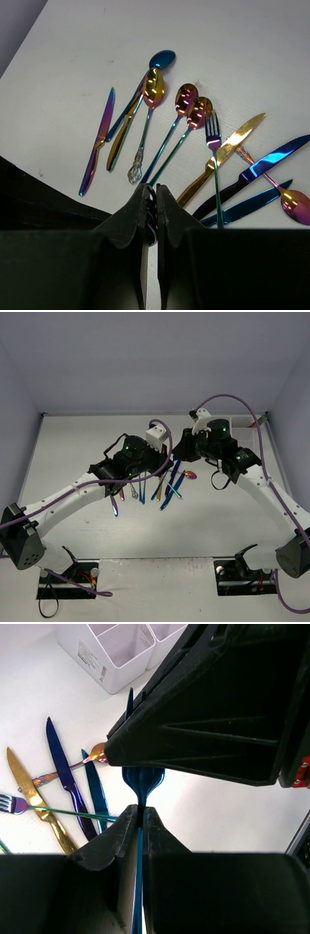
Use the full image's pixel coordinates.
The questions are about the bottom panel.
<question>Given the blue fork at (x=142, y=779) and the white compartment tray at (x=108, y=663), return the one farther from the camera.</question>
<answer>The white compartment tray</answer>
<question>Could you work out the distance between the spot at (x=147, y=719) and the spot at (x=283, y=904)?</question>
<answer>3.3 inches</answer>
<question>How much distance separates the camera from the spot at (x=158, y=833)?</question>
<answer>3.9 inches</answer>
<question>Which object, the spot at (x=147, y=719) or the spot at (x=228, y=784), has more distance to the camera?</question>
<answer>The spot at (x=228, y=784)</answer>
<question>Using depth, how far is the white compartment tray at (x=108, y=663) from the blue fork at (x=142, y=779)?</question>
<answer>11.9 inches</answer>
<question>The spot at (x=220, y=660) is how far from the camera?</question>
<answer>3.0 inches</answer>
